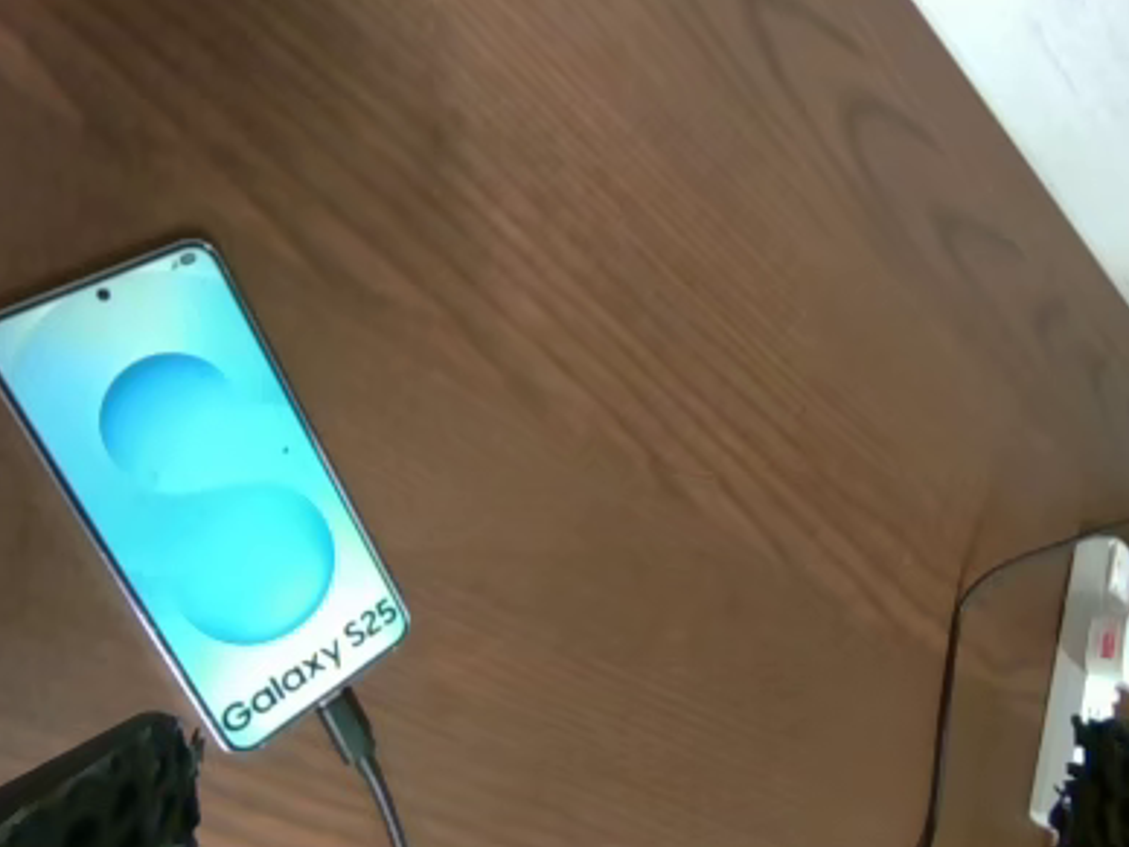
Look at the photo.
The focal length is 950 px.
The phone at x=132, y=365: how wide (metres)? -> About 0.068 metres, judging by the image.
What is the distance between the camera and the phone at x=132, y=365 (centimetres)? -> 26.6 centimetres, roughly.
